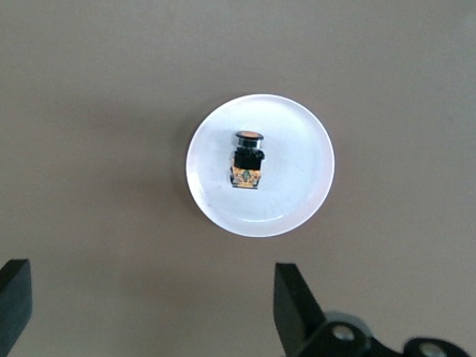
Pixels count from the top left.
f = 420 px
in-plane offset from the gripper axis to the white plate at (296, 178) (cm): 15.9 right and 5.6 down
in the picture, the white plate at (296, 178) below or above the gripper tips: above
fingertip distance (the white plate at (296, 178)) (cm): 40.1
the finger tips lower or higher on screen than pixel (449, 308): higher
